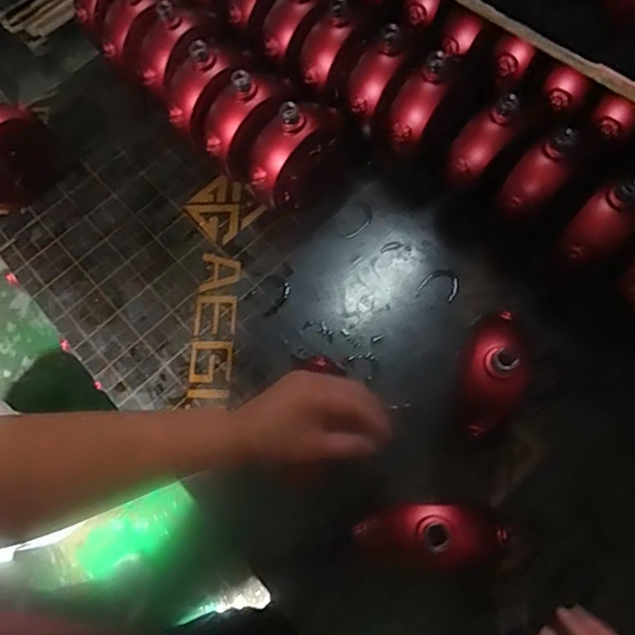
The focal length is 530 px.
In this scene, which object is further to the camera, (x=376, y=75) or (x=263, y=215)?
(x=263, y=215)

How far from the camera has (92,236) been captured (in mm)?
759

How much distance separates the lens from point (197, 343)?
2.246 ft

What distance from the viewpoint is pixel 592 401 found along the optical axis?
599 mm

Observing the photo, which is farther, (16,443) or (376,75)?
(376,75)

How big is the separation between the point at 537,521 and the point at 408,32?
25.55 inches

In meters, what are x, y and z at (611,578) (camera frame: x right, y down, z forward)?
(0.306, 0.272, 0.553)

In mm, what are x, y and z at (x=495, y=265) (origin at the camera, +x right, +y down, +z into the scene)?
(224, -65, 667)

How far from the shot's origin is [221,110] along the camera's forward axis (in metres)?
0.645

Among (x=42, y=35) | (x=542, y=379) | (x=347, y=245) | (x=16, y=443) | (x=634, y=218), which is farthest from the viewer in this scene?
(x=42, y=35)

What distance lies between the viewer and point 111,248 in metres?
0.746

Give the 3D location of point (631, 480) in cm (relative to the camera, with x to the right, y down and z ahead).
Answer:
(33.6, 17.4, 56.8)

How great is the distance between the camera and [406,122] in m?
0.641

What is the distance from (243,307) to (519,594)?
0.455 m

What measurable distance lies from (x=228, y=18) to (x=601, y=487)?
2.486 ft

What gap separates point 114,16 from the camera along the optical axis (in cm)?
74.1

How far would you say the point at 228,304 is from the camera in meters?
0.701

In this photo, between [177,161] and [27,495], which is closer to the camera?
[27,495]

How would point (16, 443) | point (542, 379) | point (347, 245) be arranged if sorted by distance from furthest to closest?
point (347, 245)
point (542, 379)
point (16, 443)

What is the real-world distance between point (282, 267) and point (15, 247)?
0.390 metres

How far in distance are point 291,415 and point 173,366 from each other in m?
0.299

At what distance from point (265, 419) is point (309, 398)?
0.039 metres

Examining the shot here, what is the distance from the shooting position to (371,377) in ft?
2.152
